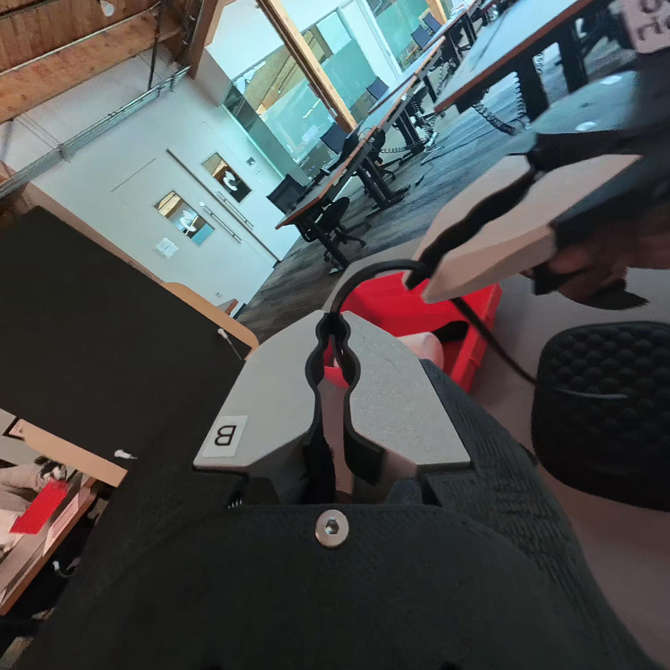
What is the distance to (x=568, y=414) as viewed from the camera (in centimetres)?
28.1

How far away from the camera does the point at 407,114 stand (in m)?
3.61

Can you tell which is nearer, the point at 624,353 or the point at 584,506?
the point at 584,506

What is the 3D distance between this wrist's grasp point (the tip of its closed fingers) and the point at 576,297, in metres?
0.16

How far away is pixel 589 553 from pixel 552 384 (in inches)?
5.90

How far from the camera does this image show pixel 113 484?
457 millimetres

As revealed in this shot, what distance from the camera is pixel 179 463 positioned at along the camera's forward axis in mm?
64

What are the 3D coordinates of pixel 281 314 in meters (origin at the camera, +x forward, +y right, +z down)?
(3.454, -0.662, -0.251)

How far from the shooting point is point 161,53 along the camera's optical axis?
13.900ft

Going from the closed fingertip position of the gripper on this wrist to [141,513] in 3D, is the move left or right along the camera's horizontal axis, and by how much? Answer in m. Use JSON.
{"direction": "left", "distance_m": 0.037}

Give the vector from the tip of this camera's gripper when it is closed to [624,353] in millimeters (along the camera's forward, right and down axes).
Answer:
(138, 291, 28)

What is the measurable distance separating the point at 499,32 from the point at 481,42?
0.18m

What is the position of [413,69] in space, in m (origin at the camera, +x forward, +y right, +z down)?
(3.537, 0.986, -3.335)

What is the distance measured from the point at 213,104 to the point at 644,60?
6.45 m

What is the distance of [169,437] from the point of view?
0.229 feet

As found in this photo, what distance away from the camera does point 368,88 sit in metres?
4.05

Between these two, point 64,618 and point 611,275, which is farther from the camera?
point 611,275

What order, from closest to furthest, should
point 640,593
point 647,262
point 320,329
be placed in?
point 320,329 < point 647,262 < point 640,593

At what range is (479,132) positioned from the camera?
113.76 inches

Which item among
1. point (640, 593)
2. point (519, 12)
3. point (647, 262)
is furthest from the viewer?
point (519, 12)

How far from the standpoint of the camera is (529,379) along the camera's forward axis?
0.34 meters

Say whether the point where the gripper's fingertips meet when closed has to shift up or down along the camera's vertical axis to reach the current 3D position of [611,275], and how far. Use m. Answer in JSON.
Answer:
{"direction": "up", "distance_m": 0.025}

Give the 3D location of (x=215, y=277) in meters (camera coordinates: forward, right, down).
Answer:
(4.711, -2.003, -0.956)

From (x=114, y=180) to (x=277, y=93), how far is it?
3115 mm

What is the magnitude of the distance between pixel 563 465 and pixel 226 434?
32.2cm

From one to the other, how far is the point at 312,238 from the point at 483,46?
1978mm

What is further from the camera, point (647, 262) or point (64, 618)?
point (647, 262)
